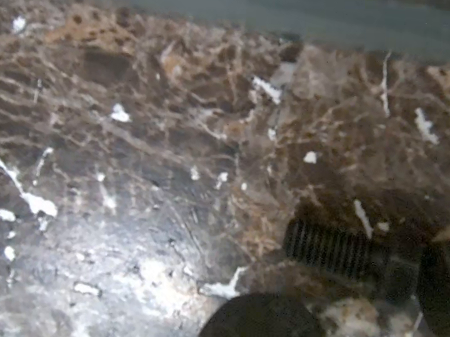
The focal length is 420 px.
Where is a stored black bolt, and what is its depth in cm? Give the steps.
Position in the image: (326, 248)
Opposite edges: (284, 246), (418, 274)
Size in the image = √((418 − 284)² + (274 − 246)²) = 137 px
Actual size ≈ 3.2 cm
Depth = focal length × actual size / size in the image = 420 × 3.2 / 137 = 9.8 cm
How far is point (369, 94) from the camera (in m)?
0.107
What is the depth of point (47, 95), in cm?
11.3
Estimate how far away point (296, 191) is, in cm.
11.3
